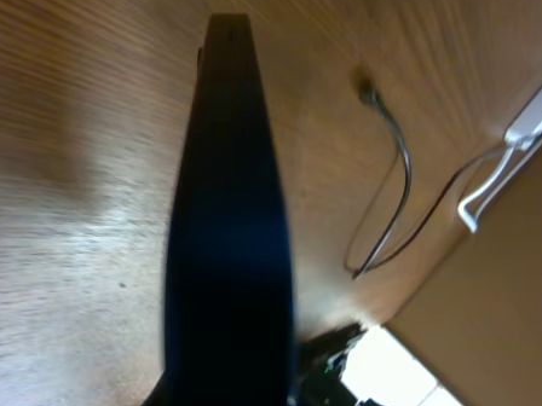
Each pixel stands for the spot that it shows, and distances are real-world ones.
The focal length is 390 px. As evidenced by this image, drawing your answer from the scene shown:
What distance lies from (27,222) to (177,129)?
0.063 metres

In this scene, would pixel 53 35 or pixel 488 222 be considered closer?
pixel 53 35

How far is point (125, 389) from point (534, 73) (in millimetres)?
519

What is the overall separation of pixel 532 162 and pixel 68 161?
0.994 meters

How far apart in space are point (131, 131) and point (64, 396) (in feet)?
0.545

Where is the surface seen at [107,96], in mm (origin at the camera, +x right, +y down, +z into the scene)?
(-52, -34, 119)

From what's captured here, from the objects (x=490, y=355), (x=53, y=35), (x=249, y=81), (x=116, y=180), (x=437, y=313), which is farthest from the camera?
(x=437, y=313)

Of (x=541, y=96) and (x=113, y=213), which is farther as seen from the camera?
(x=541, y=96)

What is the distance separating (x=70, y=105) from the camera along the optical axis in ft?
0.370

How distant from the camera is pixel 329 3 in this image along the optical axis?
0.537 feet

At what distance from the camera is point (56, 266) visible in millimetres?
147

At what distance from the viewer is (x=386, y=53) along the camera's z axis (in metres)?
0.217

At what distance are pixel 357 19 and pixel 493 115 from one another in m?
0.322

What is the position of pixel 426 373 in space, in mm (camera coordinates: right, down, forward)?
(361, 401, 958)

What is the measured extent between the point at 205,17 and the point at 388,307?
781 millimetres

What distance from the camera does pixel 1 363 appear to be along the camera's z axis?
0.517ft

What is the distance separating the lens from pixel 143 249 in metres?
0.177

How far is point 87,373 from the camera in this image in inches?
8.20

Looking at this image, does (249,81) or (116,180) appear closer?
(249,81)

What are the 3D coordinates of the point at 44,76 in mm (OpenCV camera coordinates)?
(-63, -35, 103)

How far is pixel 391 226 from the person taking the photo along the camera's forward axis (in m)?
0.427

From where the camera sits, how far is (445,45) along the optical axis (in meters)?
0.261

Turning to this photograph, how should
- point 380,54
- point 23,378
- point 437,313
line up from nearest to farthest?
1. point 23,378
2. point 380,54
3. point 437,313
